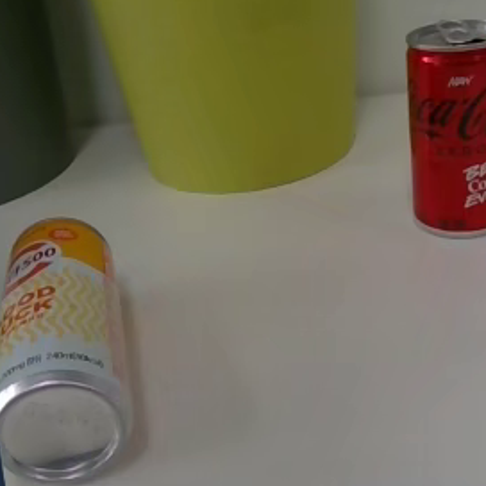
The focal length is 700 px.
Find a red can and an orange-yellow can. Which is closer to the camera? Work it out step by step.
Red can: pixel (460, 92), depth ≈ 33.6 cm
Orange-yellow can: pixel (58, 381), depth ≈ 24.3 cm
Depths: 24.3 < 33.6
Closer: orange-yellow can
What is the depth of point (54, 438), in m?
0.25
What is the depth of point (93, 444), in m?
0.26
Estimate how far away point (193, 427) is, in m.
0.28
